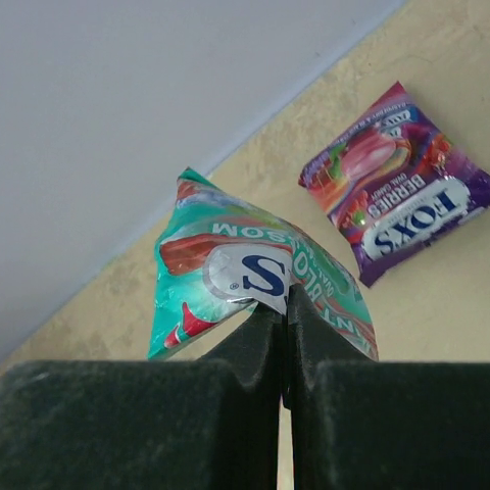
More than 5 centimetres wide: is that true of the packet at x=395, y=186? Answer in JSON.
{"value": true}
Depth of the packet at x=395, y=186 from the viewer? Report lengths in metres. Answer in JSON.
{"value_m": 0.343}
